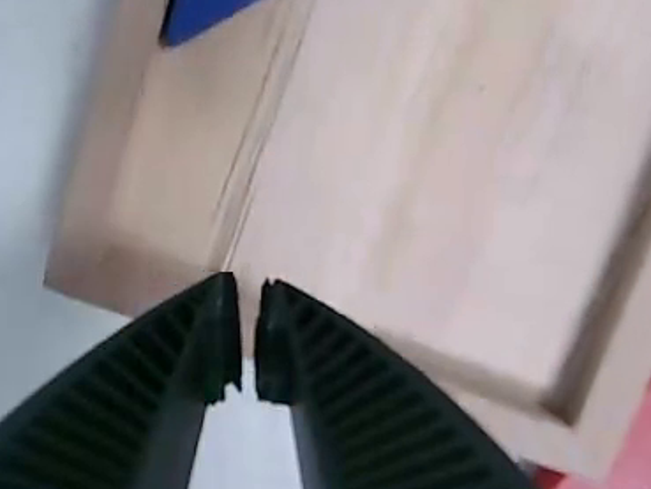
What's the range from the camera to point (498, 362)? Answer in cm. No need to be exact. 18 cm
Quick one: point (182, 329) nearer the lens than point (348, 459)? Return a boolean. false
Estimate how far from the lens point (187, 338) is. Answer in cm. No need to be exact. 11 cm
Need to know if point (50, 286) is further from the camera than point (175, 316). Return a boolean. true
